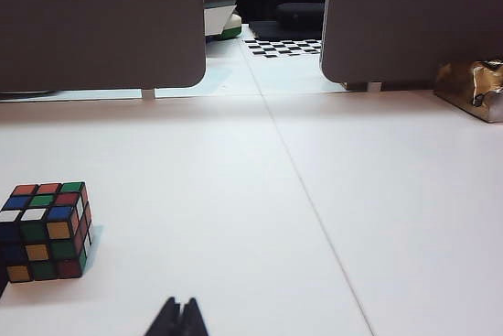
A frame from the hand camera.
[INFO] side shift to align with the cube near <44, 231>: Left by 12.9 centimetres
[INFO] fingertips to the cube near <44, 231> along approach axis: 17.3 centimetres
